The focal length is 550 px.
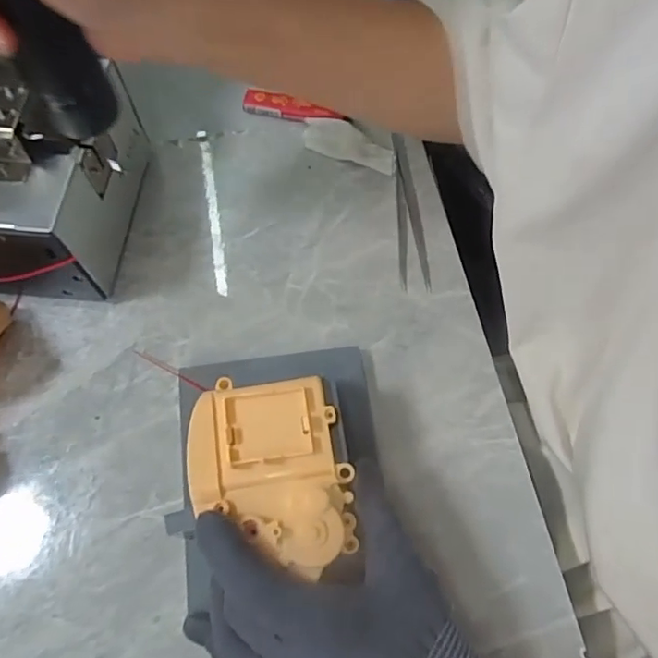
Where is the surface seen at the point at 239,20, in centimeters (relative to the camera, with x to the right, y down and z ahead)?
(-3.7, -12.9, 23.1)

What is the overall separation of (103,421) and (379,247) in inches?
8.10

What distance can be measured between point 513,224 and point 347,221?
0.128 meters

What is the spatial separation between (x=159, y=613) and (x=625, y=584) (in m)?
0.247

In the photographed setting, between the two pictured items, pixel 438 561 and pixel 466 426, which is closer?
pixel 438 561

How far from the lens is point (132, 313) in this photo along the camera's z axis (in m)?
0.354

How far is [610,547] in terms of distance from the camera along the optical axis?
0.304 metres

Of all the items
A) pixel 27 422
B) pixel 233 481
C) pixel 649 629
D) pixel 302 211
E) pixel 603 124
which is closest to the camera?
pixel 603 124

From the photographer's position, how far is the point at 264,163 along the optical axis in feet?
1.317

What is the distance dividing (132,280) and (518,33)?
0.864 feet

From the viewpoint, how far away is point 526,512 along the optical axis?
12.09 inches

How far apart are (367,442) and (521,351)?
0.347 feet

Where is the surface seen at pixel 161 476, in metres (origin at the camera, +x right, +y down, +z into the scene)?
(-0.095, 0.084, 0.313)

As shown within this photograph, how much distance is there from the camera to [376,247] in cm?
37.2

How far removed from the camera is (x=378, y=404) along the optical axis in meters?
0.329

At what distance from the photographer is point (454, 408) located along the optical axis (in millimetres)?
330

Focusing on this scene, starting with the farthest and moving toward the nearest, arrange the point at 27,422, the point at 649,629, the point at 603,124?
the point at 27,422
the point at 649,629
the point at 603,124

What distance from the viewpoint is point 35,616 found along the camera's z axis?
0.944ft

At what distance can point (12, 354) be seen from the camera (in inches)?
13.49

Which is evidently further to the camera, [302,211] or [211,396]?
[302,211]

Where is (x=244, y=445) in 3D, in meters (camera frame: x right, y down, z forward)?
(-0.040, 0.055, 0.260)

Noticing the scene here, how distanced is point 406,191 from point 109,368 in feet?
0.755

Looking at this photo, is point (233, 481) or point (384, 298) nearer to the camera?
point (233, 481)
